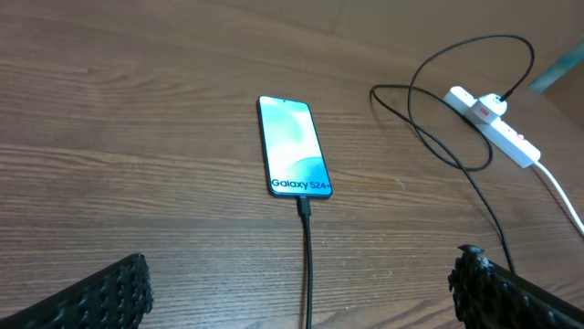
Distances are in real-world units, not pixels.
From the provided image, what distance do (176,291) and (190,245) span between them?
0.04 m

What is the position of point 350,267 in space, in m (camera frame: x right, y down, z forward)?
(0.059, 0.103, 0.299)

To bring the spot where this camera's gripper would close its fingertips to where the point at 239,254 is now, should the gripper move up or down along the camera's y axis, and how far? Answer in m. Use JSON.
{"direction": "down", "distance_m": 0.047}

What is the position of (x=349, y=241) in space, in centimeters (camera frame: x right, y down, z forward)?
(6.0, 8.2, 31.8)

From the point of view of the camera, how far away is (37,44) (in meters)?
0.34

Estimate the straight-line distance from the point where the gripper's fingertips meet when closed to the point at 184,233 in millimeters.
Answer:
194

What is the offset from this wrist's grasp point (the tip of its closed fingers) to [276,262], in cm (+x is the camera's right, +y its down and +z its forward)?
(-1.4, 5.7, 18.0)

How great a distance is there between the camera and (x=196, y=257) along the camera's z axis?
25.3 cm

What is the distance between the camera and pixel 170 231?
25.8cm

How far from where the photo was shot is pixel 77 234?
0.23m

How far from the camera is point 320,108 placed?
45.3cm

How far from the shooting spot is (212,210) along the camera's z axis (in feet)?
0.93

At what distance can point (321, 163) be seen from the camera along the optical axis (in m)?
0.37

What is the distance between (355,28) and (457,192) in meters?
0.41

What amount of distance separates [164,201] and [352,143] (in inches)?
10.29

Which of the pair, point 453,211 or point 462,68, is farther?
point 462,68

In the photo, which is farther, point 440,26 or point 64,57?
point 440,26

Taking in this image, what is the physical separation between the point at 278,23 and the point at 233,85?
246 mm

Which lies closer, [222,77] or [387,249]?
[387,249]

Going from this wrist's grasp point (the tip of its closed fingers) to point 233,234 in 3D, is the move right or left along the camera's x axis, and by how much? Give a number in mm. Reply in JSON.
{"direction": "left", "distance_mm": 55}

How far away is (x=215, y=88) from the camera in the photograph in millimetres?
398

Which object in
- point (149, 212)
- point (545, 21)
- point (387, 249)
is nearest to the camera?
point (149, 212)

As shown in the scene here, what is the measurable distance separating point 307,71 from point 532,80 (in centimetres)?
79.5

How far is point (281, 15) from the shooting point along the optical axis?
592 mm

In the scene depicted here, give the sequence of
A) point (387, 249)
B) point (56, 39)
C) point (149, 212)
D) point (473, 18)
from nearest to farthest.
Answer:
point (149, 212), point (387, 249), point (56, 39), point (473, 18)

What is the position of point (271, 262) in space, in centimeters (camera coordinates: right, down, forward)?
(-1.9, 9.0, 27.3)
